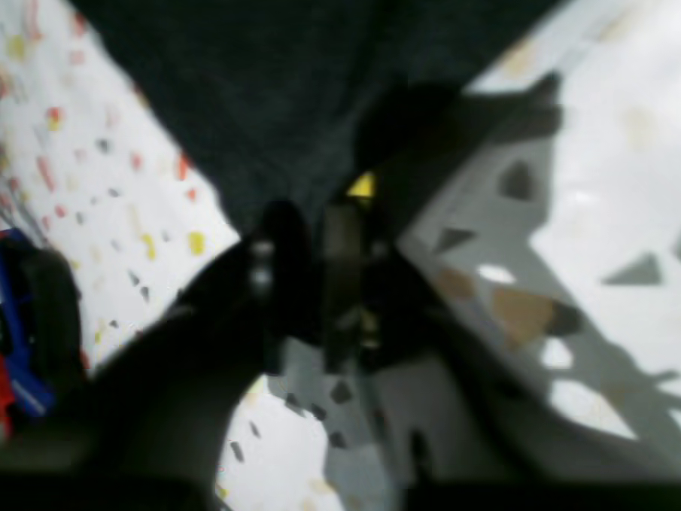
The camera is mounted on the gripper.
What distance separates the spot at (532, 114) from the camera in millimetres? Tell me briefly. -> Along the camera's viewing axis, the spot at (532, 114) is 89 mm out.
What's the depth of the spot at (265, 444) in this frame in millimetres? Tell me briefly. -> The depth of the spot at (265, 444) is 159 mm.
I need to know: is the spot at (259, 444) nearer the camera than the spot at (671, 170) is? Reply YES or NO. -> NO
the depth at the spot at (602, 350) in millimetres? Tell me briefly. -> The camera is separated from the spot at (602, 350) by 94 mm.
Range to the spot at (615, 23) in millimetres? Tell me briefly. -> From where the picture was taken, the spot at (615, 23) is about 77 mm away.
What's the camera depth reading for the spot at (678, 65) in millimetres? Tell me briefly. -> The camera is separated from the spot at (678, 65) by 75 mm.
